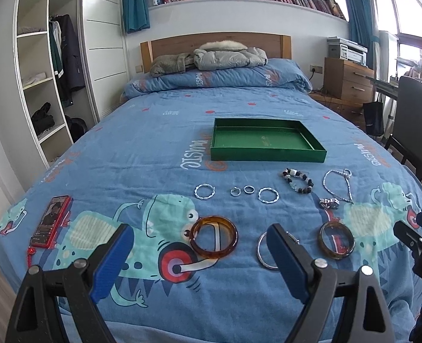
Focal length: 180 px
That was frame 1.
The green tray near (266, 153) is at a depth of 42 centimeters.
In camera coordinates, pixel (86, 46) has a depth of 97 centimeters.
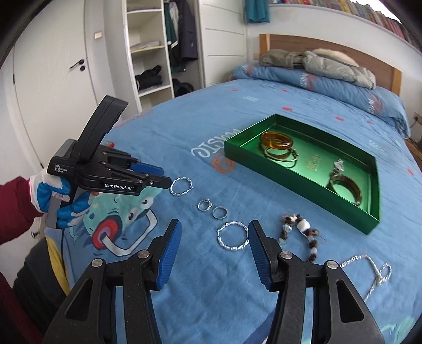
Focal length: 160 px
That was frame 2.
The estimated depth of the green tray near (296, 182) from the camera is 22 centimeters.
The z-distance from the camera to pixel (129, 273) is 5 centimeters.
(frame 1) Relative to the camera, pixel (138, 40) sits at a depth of 153 centimeters.
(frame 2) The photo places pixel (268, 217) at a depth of 21 centimeters.
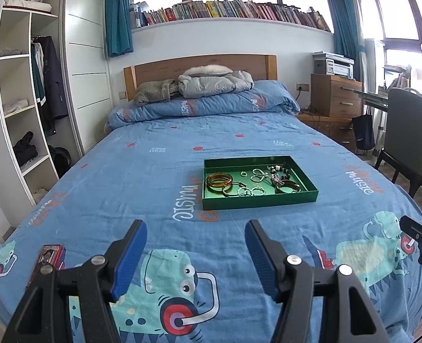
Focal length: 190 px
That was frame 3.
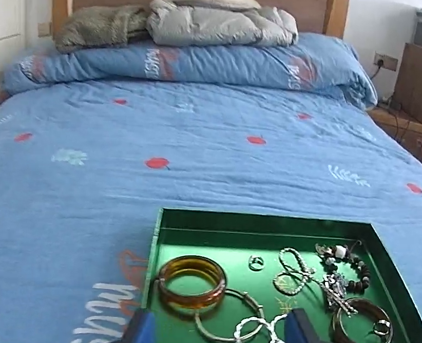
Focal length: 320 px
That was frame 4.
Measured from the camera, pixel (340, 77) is 120 centimeters away.
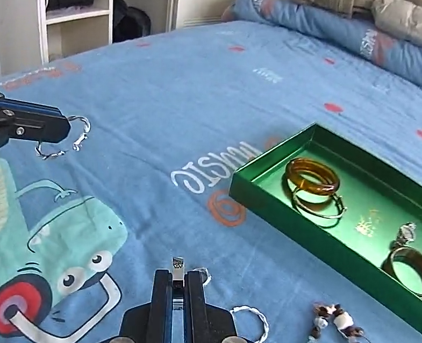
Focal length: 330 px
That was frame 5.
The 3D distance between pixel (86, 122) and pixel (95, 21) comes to 113 centimeters.
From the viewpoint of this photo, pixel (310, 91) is 72 centimeters away.
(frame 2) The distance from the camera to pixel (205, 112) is 52 centimeters.
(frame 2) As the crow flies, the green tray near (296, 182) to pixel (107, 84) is 176 centimeters.
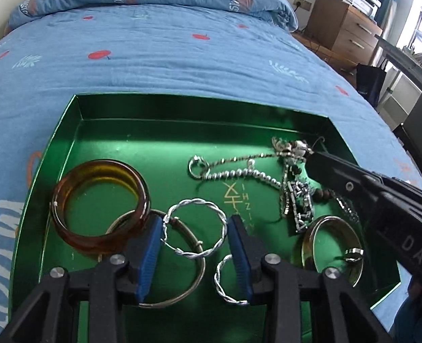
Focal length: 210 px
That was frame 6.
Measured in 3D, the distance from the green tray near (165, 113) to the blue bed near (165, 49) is 22 centimeters.
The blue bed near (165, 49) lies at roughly 34 centimeters from the camera.
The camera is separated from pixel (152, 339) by 9 centimeters.
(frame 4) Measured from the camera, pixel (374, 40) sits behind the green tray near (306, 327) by 150 centimeters.
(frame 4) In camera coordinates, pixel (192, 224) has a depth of 41 centimeters.
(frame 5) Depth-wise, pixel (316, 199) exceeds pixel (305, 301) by 12 centimeters.
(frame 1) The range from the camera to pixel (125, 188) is 38 centimeters.
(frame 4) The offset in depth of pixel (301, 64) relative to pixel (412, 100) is -36 centimeters.
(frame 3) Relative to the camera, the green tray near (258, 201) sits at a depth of 44 centimeters.
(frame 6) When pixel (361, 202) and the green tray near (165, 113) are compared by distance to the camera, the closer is pixel (361, 202).
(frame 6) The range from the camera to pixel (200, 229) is 15 centimeters.
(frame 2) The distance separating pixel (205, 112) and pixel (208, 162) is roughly 29 centimeters.
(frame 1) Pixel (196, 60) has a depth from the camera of 125 centimeters.
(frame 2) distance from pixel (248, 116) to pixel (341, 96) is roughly 91 centimeters
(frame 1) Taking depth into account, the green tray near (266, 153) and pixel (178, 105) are 65 centimeters apart.
